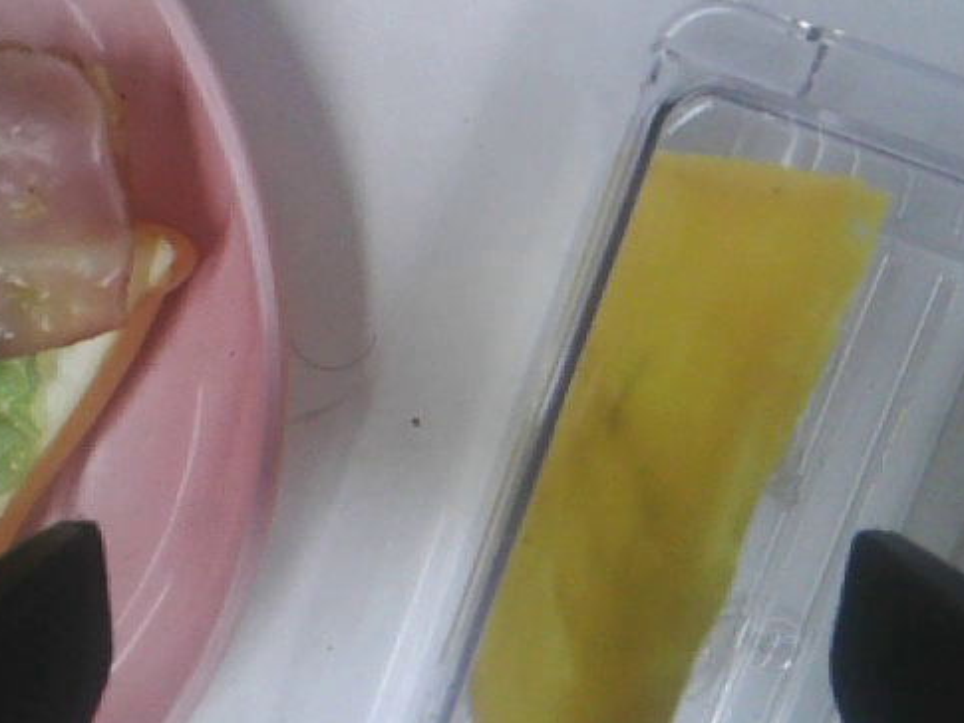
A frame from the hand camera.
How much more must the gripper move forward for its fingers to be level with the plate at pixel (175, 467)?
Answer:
5.3 cm
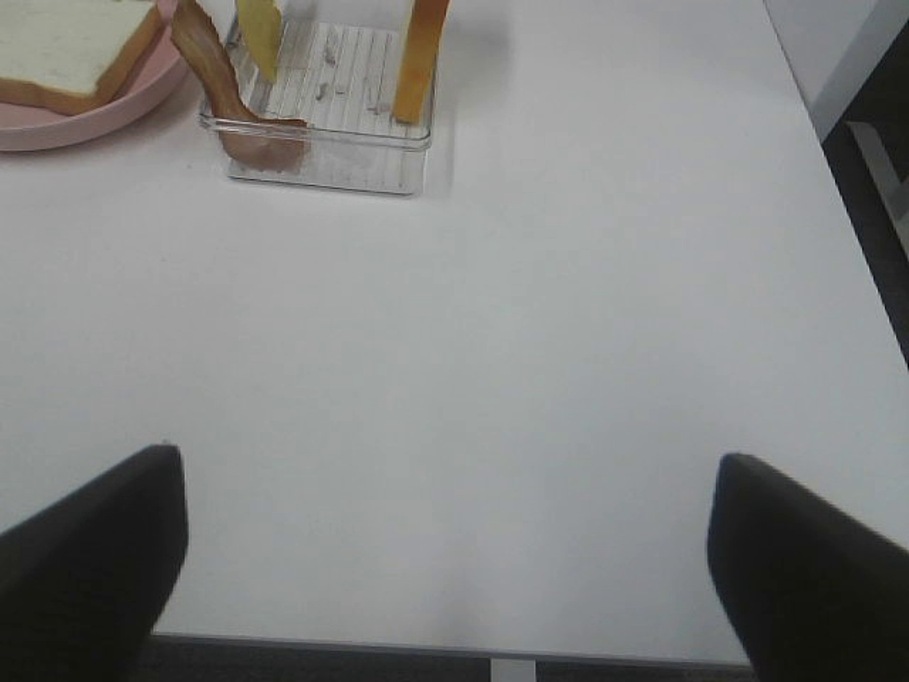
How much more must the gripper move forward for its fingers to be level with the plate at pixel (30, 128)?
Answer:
32.4 cm
